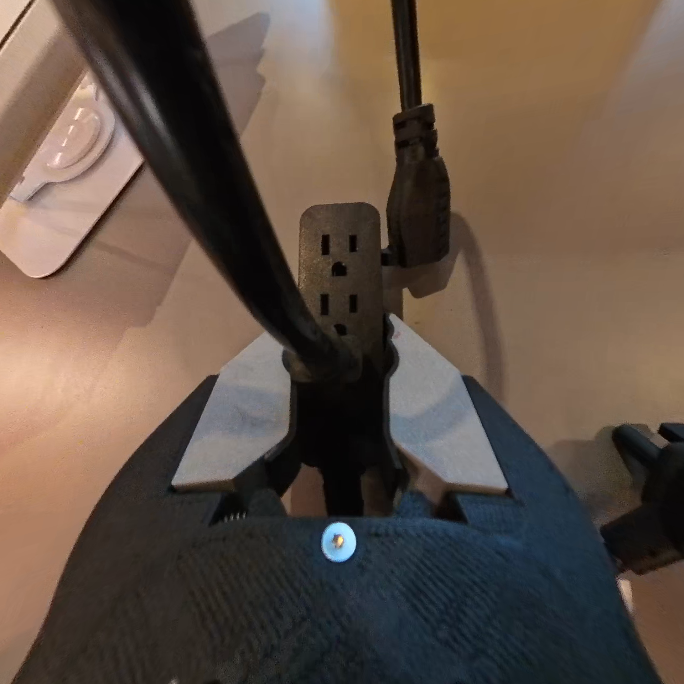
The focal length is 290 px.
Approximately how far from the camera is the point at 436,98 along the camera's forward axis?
0.18 m

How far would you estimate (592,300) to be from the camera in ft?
0.44

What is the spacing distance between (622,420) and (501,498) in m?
0.10

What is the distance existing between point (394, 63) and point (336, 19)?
75mm

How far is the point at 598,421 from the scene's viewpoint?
4.82 inches

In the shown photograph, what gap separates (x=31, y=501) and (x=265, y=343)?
0.21 metres

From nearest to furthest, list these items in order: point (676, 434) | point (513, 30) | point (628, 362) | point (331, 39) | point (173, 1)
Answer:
point (173, 1)
point (676, 434)
point (628, 362)
point (513, 30)
point (331, 39)

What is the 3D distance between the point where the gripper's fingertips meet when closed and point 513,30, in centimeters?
21.4

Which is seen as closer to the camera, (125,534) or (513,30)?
(125,534)

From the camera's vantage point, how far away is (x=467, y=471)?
6.5cm

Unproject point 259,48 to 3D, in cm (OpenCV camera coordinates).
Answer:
(-6.8, -24.2, 23.7)

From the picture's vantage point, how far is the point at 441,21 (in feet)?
0.65

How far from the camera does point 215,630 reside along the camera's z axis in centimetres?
4.1

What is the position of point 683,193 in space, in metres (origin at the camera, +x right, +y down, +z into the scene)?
(0.161, -0.070, 0.136)

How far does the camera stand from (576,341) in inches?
5.19

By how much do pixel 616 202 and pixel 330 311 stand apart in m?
0.15

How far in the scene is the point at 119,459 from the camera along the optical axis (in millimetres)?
174

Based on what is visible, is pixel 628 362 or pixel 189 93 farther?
pixel 628 362

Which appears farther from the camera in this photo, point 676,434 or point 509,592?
point 676,434

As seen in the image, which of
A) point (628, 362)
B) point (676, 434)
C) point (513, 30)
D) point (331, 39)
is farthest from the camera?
point (331, 39)

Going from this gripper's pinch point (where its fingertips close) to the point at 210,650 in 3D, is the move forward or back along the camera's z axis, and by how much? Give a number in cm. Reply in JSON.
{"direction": "back", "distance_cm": 11.4}

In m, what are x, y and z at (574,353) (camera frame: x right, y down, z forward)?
(0.106, 0.005, 0.131)

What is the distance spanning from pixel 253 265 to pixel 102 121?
33.8cm

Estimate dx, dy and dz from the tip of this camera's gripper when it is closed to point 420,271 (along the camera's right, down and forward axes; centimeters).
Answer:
(4.4, -2.4, 0.5)

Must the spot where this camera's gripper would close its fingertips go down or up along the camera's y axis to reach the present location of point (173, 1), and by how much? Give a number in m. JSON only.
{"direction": "up", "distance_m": 0.016}

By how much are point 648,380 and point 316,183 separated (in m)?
0.20

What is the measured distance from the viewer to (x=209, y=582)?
45 millimetres
